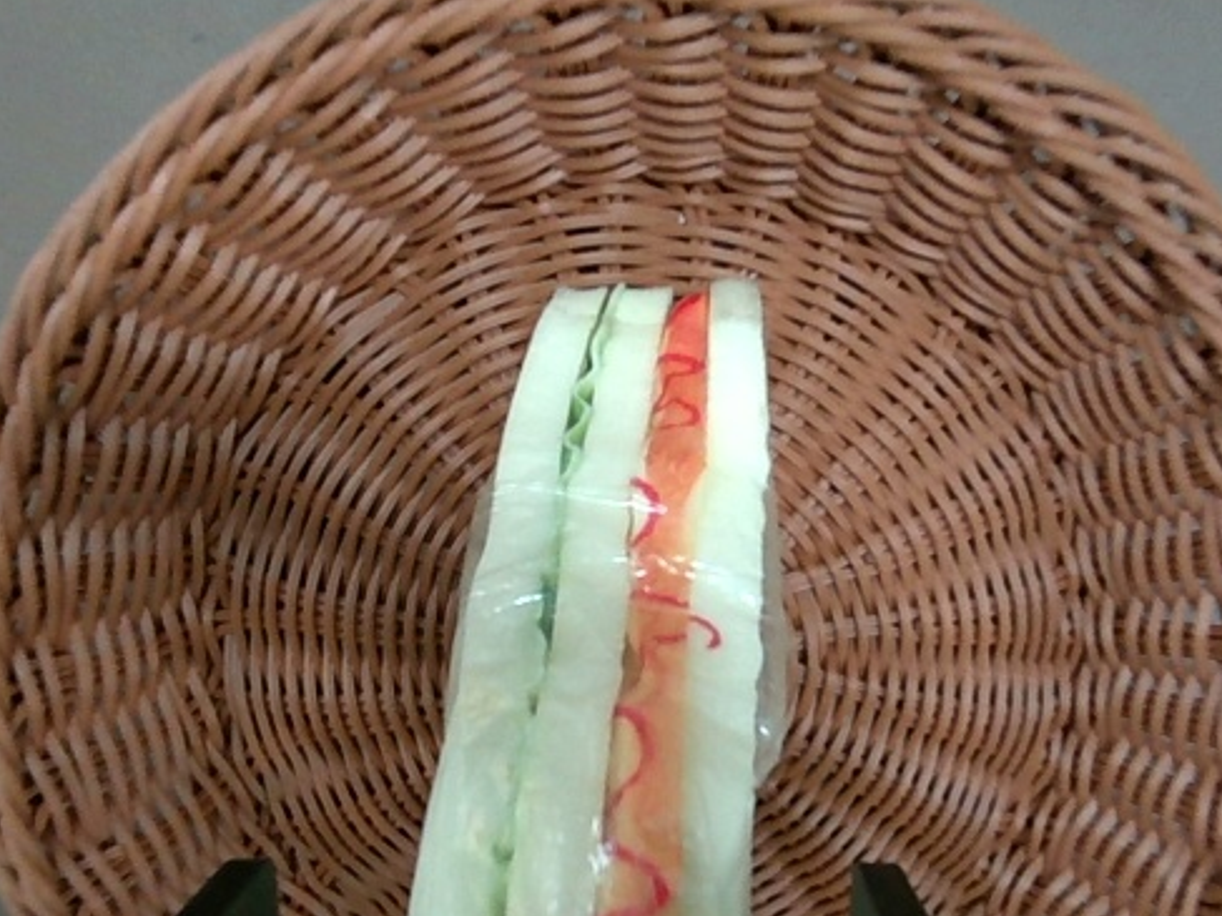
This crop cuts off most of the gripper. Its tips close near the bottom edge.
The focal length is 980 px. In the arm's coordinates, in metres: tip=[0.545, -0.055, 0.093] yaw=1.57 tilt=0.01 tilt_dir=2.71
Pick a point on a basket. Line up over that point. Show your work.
Basket: at (1037, 528)
Going straight down, the gripper lands at: (572, 879)
Error right in the image ≈ 0.111 m
Error up in the image ≈ 0.049 m
Image right, in the arm's axes = (cos(yaw), sin(yaw)) = (cos(1.57), sin(1.57)) = (0.001, 1.000)
Image up, in the arm's axes = (-sin(yaw), cos(yaw)) = (-1.000, 0.001)
Move = error right × image right + error up × image up = 0.111 × (0.001, 1.000) + 0.049 × (-1.000, 0.001) = (-0.049, 0.111) m
Target = tip + move = (0.545, -0.055) + (-0.049, 0.111) = (0.496, 0.056) m
Length of the move = √((-0.049)² + 0.111²) = 0.121 m
Lined up to begin with (within 0.02 m)? 0.121 ≥ 0.02, so no
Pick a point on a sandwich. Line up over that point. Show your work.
Sandwich: at (600, 708)
Going straight down, the gripper lands at: (572, 879)
Error right in the image ≈ 0.006 m
Error up in the image ≈ 0.032 m
Image right, in the arm's axes = (cos(yaw), sin(yaw)) = (cos(1.57), sin(1.57)) = (0.001, 1.000)
Image up, in the arm's axes = (-sin(yaw), cos(yaw)) = (-1.000, 0.001)
Move = error right × image right + error up × image up = 0.006 × (0.001, 1.000) + 0.032 × (-1.000, 0.001) = (-0.032, 0.006) m
Target = tip + move = (0.545, -0.055) + (-0.032, 0.006) = (0.513, -0.049) m
Length of the move = √((-0.032)² + 0.006²) = 0.033 m
Lined up to begin with (within 0.02 m)? 0.033 ≥ 0.02, so no
